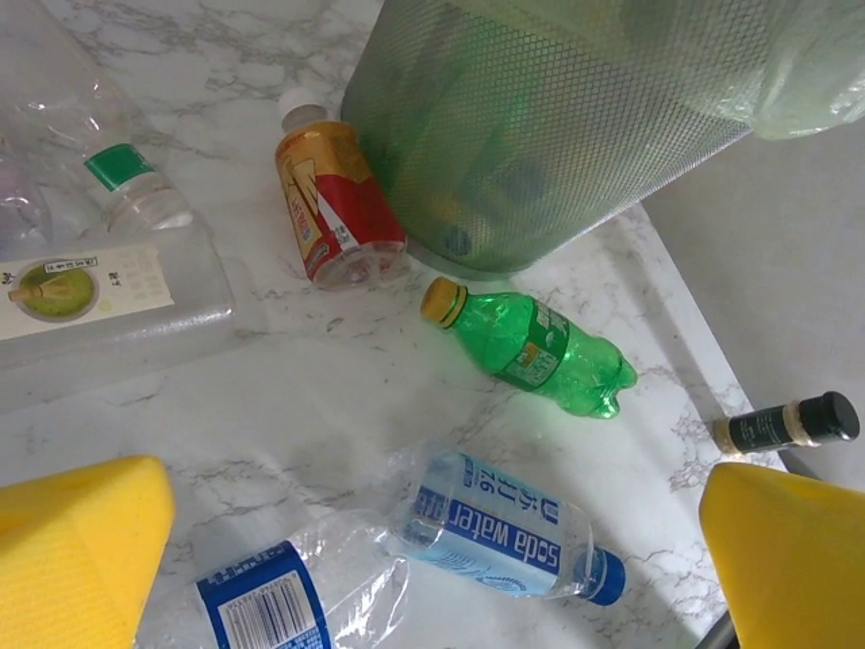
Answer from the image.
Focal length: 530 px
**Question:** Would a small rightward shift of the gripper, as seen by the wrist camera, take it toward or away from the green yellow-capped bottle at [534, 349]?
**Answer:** Toward

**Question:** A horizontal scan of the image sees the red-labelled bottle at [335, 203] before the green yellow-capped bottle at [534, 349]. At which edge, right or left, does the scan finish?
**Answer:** Right

